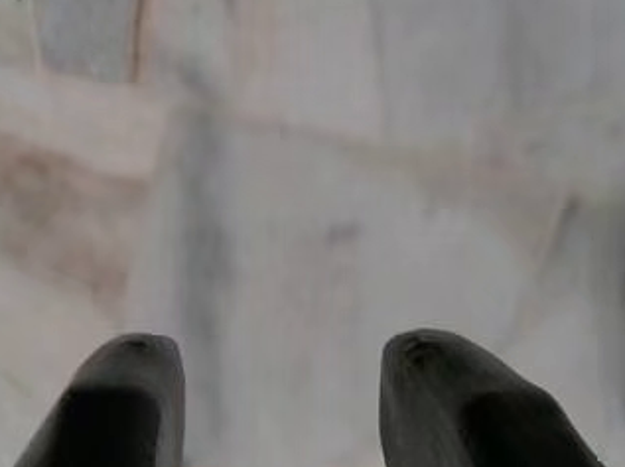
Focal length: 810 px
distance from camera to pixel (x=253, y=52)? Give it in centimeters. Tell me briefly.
The distance from the camera to pixel (x=253, y=52) is 70.1 cm.
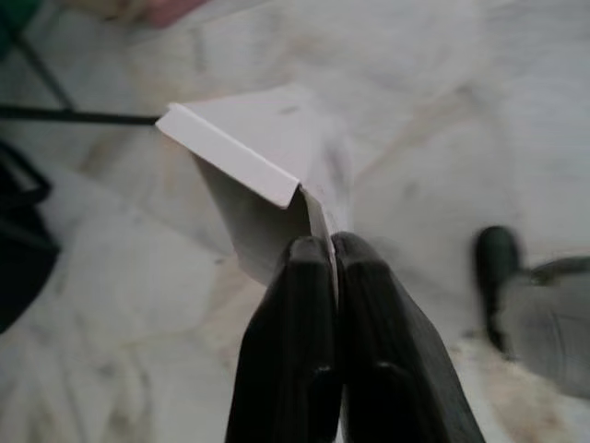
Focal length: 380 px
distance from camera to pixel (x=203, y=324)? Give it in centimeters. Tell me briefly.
The distance from the camera to pixel (x=203, y=324) is 80.0 cm.
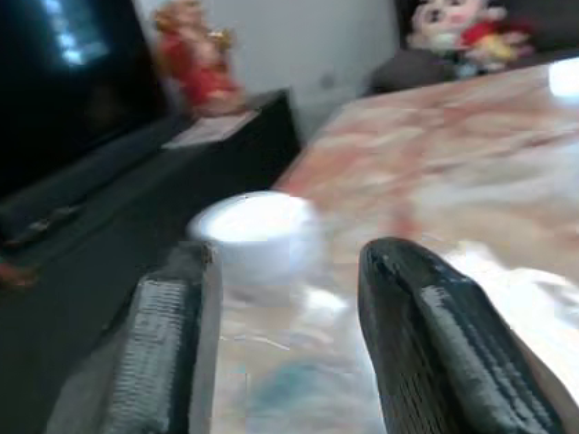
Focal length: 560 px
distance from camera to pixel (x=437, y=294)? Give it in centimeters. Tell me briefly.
The distance from the camera to pixel (x=437, y=294) is 7.3 cm.
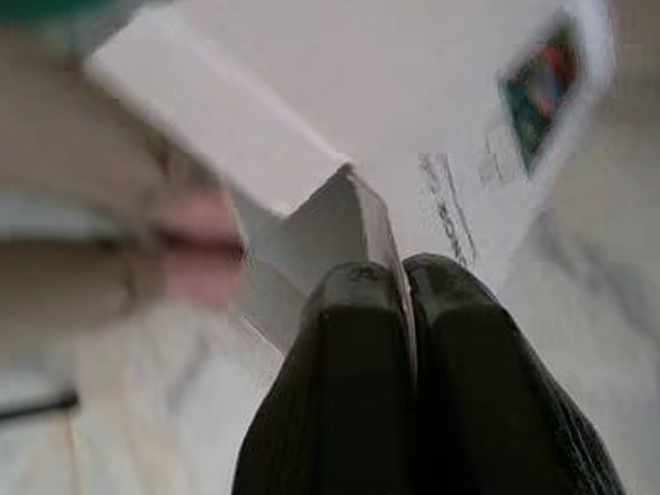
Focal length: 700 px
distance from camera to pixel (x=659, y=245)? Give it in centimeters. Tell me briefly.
The distance from the camera to pixel (x=659, y=245) is 61.7 cm.
